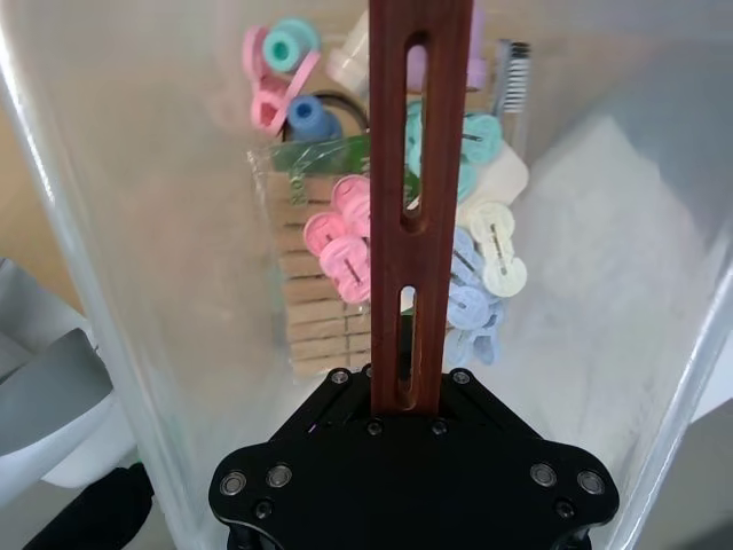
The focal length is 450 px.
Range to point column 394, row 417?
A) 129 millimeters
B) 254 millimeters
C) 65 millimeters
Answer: A)
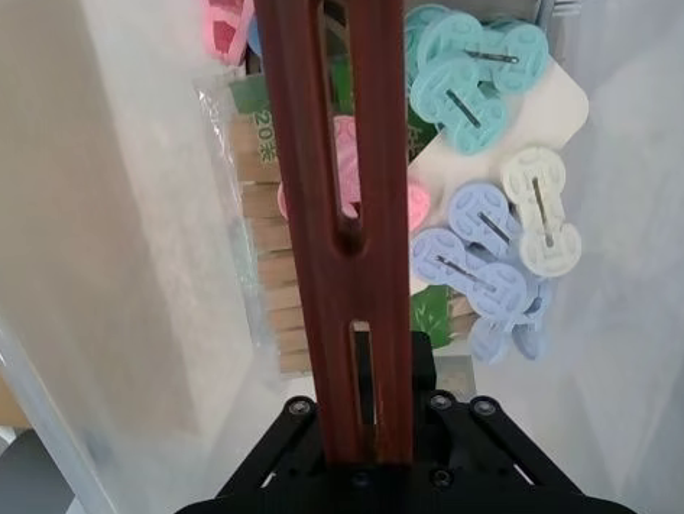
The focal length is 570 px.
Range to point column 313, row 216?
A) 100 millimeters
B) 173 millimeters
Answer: A)
